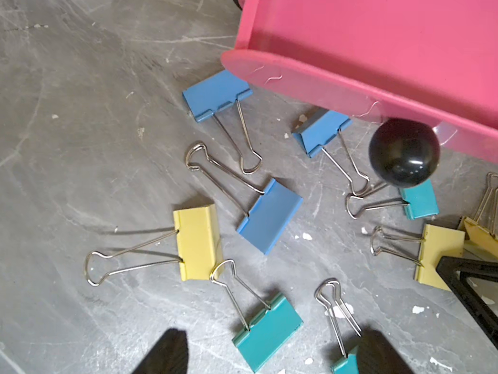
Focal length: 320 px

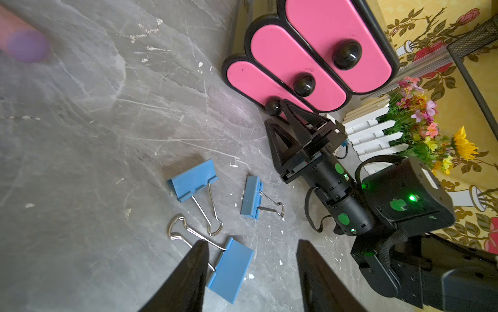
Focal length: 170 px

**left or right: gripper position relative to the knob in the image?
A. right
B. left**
B

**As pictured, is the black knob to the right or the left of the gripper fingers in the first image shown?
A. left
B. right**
B

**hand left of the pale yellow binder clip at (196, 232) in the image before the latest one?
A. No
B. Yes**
A

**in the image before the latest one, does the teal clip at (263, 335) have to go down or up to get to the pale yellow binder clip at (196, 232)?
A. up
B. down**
A

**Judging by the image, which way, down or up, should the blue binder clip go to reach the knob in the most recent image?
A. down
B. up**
B

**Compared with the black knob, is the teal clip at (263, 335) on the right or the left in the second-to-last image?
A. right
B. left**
B

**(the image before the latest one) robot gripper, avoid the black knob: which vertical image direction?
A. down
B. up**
A

